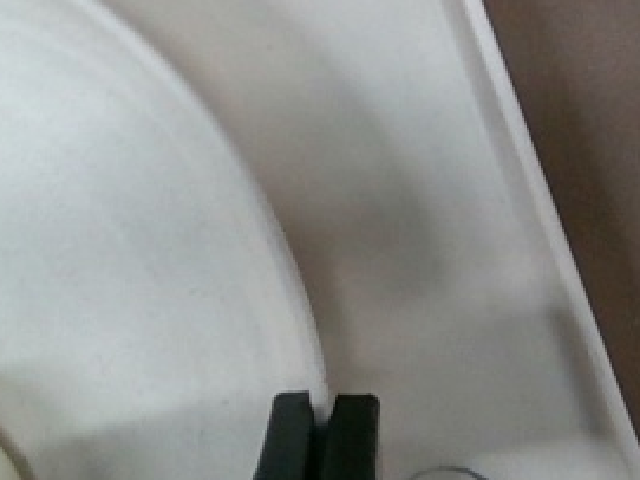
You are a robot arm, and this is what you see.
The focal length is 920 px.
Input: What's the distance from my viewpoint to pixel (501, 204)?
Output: The depth is 16.5 cm.
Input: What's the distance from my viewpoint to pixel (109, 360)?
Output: The depth is 18.9 cm.
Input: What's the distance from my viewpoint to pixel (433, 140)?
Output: The depth is 16.7 cm.
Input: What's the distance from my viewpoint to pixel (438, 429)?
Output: The depth is 17.9 cm.
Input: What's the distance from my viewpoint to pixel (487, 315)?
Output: The depth is 17.1 cm.
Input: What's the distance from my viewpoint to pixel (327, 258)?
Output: The depth is 17.9 cm.
